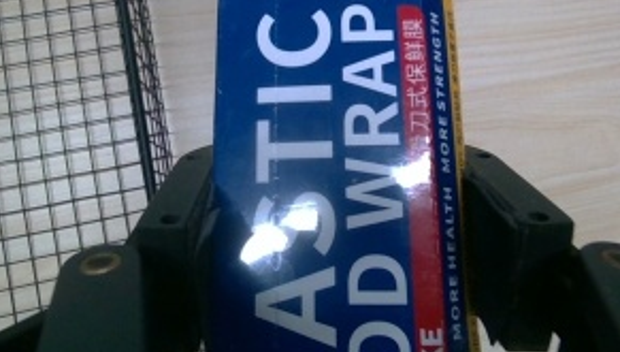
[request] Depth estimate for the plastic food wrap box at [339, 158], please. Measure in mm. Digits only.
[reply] 85
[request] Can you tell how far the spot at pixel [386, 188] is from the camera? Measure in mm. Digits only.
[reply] 85
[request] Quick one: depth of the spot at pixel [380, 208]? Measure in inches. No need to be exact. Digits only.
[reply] 3
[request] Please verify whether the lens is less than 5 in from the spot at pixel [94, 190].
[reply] No.
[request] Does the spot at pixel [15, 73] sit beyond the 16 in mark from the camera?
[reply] No.
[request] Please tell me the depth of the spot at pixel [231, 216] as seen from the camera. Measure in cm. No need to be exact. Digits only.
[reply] 8
